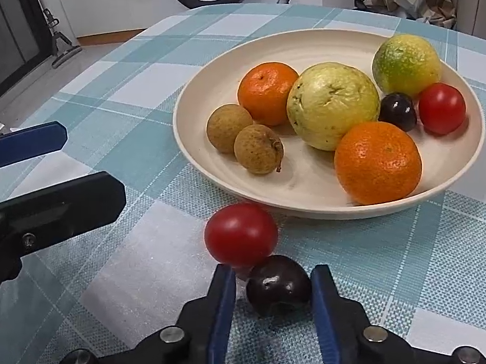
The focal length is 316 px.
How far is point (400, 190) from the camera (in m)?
0.130
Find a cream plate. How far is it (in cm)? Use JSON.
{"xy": [206, 101], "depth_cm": 21.6}
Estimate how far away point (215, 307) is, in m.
0.091
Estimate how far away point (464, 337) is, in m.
0.108
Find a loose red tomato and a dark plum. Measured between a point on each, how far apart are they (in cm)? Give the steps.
Loose red tomato: pixel (240, 234), depth ≈ 12.7 cm
Dark plum: pixel (277, 285), depth ≈ 11.5 cm
Difference across the image ≈ 2.3 cm
Depth difference = 12.7 - 11.5 = 1.2 cm
Total distance = √(difference across the image² + depth difference²) = √(2.3² + 1.2²) = 2.6 cm
